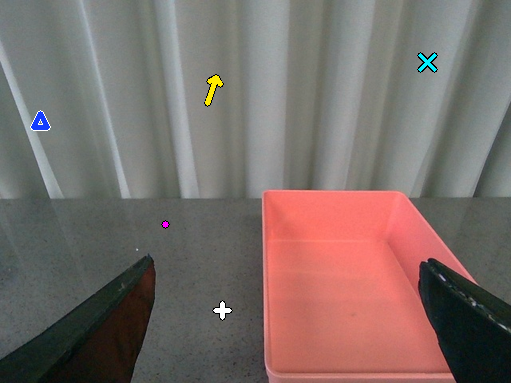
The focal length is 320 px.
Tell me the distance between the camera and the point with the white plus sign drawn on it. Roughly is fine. 0.46 metres.
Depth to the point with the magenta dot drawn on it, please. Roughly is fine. 0.65 metres.
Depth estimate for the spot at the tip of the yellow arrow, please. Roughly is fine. 0.62 metres.
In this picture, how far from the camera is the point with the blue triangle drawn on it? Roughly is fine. 0.64 metres.
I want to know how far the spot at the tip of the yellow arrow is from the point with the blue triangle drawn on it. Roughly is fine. 0.37 metres.
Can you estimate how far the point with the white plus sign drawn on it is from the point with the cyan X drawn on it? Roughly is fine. 0.56 metres.
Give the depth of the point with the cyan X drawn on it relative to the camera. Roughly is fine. 0.58 metres.
